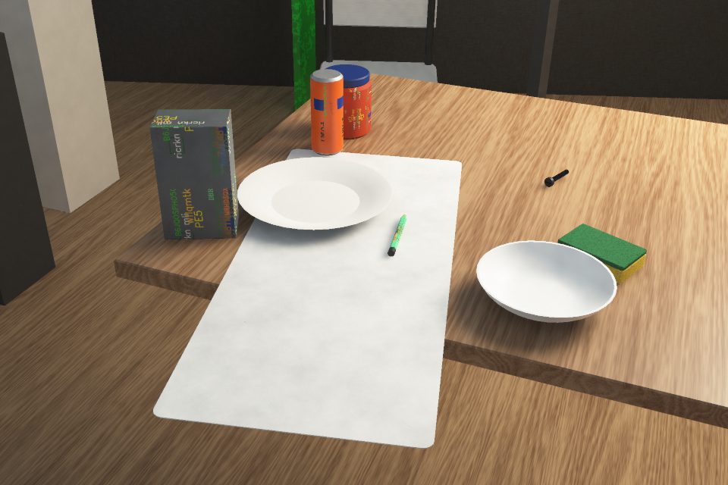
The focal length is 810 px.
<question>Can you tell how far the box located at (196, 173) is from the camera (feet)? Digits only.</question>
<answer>3.5</answer>
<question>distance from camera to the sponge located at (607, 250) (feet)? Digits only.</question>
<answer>3.5</answer>
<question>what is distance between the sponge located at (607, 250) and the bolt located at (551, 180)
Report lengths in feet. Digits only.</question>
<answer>0.8</answer>
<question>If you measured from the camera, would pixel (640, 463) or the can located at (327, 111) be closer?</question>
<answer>can located at (327, 111)</answer>
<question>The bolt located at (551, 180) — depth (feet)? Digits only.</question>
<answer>4.1</answer>
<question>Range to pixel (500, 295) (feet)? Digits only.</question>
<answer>3.3</answer>
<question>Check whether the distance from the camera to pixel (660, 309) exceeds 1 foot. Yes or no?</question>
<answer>Yes</answer>
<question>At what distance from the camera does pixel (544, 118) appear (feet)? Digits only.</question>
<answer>4.9</answer>
